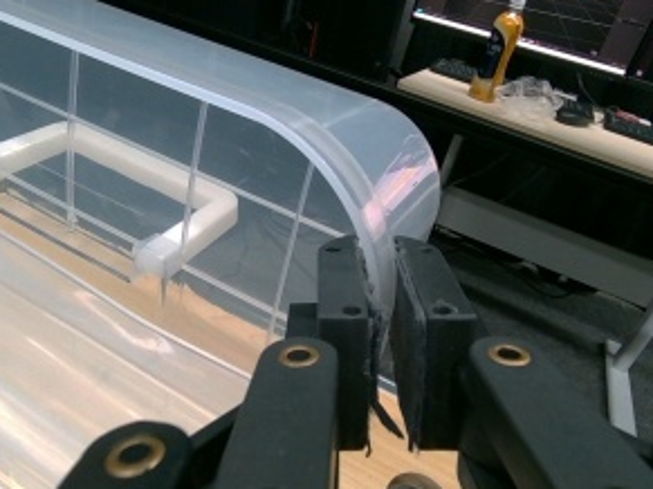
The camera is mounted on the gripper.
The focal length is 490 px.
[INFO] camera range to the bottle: 107 cm
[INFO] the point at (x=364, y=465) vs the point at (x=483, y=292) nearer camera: The point at (x=364, y=465)
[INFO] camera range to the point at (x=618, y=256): 146 cm
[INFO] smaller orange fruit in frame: No
